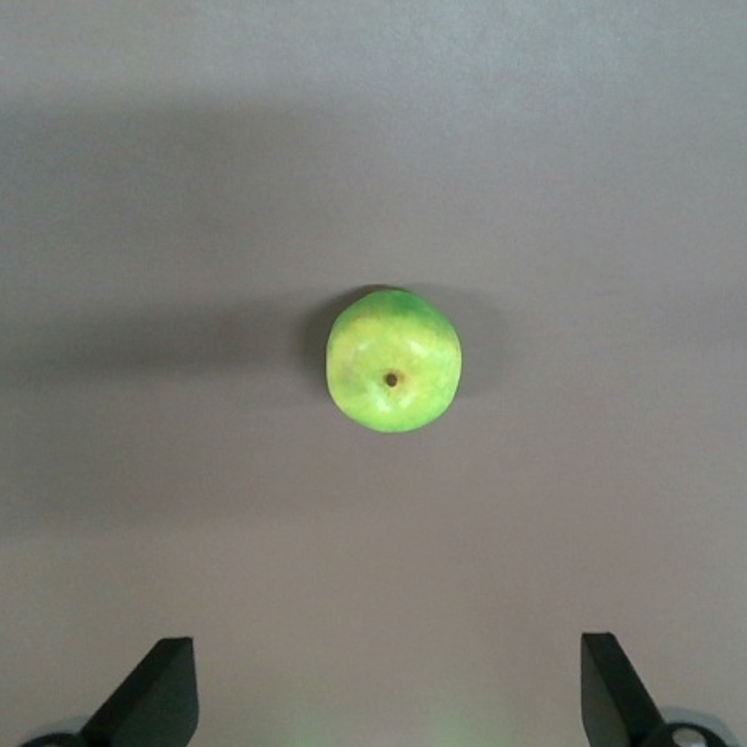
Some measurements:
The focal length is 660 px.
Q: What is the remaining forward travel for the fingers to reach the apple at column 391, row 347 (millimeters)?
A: 198
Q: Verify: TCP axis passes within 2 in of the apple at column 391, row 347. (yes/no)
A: no
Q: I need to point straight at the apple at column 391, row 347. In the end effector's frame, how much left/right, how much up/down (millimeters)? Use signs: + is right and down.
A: -9, -70
